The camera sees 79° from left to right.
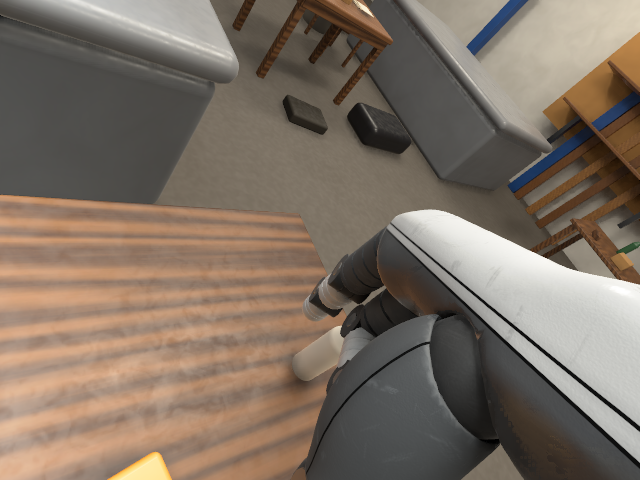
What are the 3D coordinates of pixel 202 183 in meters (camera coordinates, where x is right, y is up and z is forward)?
(-0.630, 0.303, 2.070)

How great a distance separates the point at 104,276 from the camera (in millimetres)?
673

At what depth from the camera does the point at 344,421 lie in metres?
0.10

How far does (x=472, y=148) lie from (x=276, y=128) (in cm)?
225.6

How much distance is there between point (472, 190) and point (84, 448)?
499.1 centimetres

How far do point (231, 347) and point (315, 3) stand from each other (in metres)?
2.83

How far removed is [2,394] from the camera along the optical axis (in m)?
0.50

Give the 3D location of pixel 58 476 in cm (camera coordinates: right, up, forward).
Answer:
(-33.2, -30.1, 49.1)

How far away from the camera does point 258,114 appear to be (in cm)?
282.9

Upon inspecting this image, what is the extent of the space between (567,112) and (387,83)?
9.412 feet

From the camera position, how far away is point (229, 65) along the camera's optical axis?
50.22 inches

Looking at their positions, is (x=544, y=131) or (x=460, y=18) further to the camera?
(x=460, y=18)

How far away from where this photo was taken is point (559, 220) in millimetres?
5897

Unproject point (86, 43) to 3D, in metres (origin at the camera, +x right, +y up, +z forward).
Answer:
(-0.654, 0.550, 1.081)

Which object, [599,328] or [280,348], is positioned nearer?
[599,328]

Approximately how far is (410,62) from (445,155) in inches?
49.24

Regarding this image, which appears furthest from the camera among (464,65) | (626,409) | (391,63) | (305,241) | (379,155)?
(391,63)

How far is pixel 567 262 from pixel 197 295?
20.372 feet

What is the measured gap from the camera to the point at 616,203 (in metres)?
5.11

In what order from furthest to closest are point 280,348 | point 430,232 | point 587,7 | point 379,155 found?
1. point 587,7
2. point 379,155
3. point 280,348
4. point 430,232

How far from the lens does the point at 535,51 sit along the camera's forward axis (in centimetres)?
613.2

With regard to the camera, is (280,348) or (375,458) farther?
(280,348)

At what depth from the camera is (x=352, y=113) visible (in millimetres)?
3669
